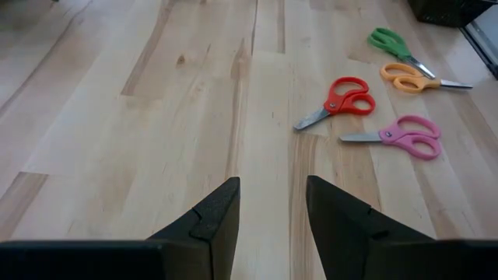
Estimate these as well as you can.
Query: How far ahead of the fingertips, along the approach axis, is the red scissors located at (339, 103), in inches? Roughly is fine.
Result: 7 in or so.
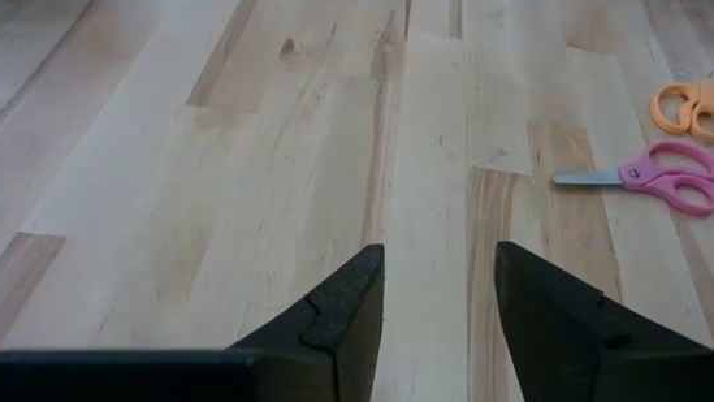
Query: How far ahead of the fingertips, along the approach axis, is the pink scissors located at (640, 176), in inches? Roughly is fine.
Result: 6 in or so.
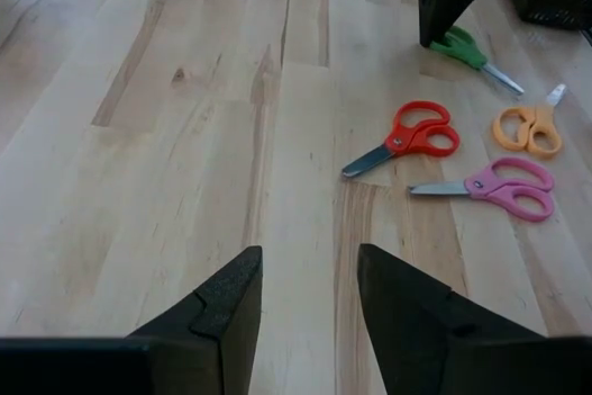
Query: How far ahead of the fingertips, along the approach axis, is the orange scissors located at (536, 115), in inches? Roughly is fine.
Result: 9 in or so.
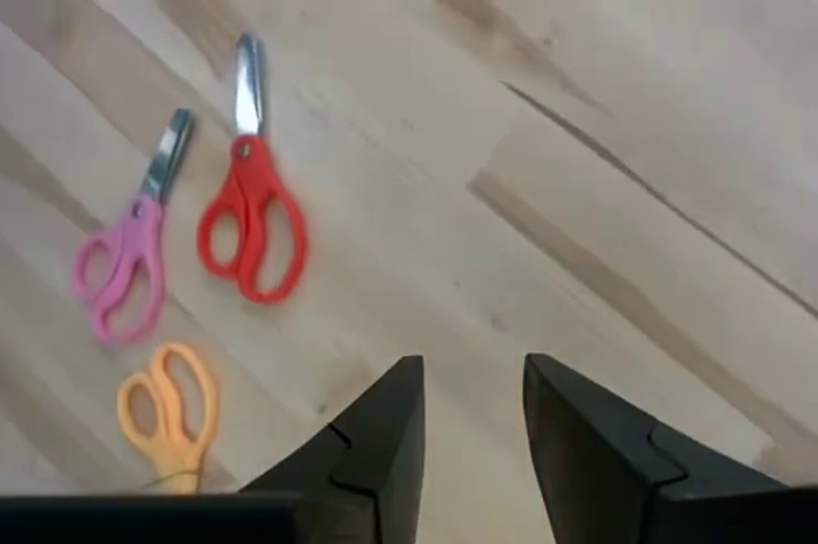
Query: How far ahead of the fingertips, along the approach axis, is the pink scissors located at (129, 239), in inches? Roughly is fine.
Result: 6 in or so.
